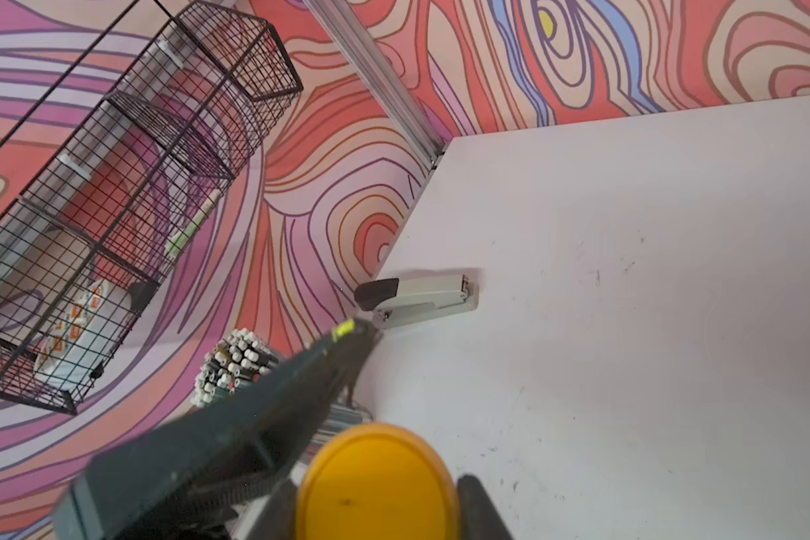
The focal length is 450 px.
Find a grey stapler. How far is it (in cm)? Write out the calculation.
Location: (410, 300)
Edge pixels: (358, 307), (476, 288)
Size in pixels = √((476 − 358)² + (307 − 288)²) = 120 px
True size ≈ 15.0 cm
Depth = focal length × true size / size in pixels = 450 × 15.0 / 120 = 56.2 cm
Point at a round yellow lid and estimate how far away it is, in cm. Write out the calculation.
Location: (379, 491)
Edge pixels: (296, 527), (457, 527)
Size in pixels = 457 − 296 = 161 px
True size ≈ 3.0 cm
Depth = focal length × true size / size in pixels = 450 × 3.0 / 161 = 8.4 cm
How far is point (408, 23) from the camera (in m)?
0.608
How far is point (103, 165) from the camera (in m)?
0.482
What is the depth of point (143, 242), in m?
0.512
